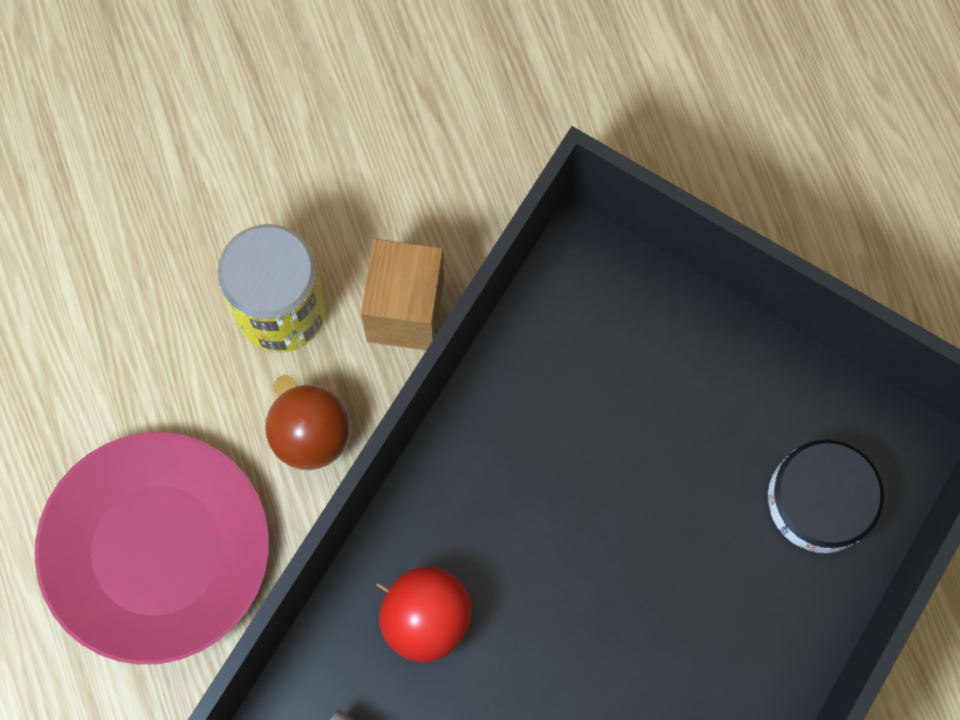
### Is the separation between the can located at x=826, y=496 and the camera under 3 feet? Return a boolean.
False

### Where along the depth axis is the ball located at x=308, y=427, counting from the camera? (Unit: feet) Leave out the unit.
4.1

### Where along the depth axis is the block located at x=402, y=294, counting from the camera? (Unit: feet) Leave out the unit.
4.1

